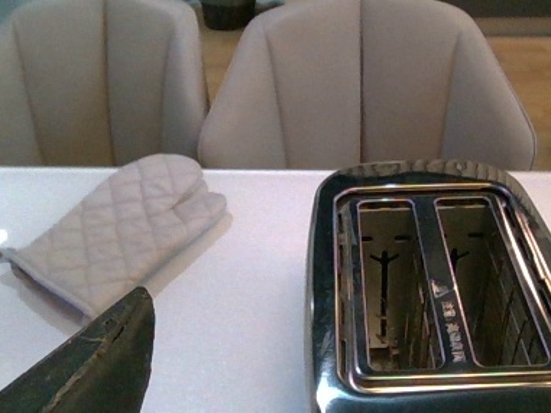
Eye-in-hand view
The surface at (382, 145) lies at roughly 0.928 meters from the camera.
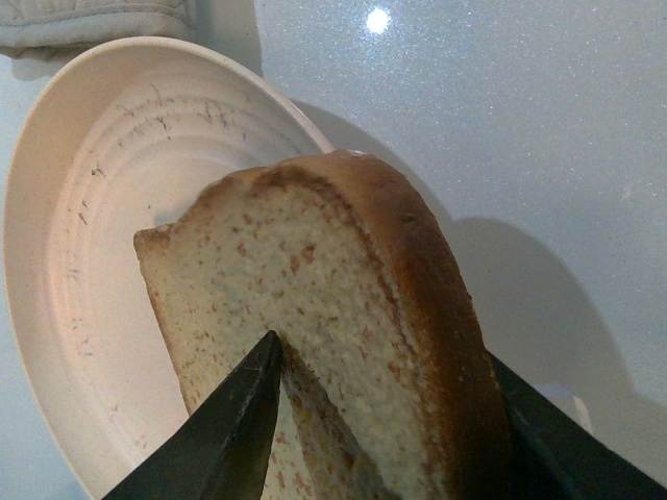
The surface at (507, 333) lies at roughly 0.128 meters from the camera.
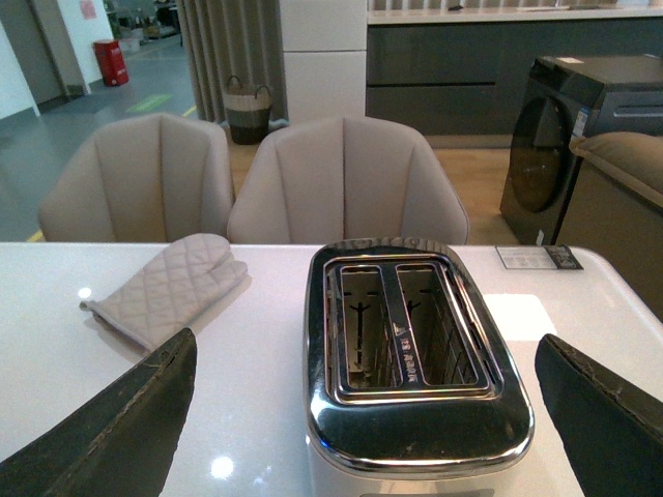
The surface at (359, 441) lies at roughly 0.250 meters from the camera.
